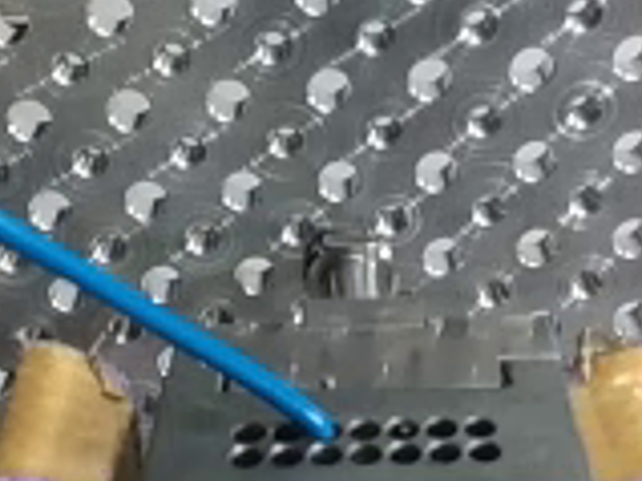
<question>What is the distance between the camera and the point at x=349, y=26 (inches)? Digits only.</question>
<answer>9.1</answer>
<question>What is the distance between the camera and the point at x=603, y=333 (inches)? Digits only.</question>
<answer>10.4</answer>
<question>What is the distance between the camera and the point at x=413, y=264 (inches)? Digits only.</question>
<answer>10.1</answer>
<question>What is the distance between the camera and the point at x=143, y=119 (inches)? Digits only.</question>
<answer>9.5</answer>
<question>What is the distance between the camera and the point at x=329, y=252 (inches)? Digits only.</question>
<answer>9.9</answer>
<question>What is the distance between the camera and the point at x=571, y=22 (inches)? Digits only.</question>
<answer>9.1</answer>
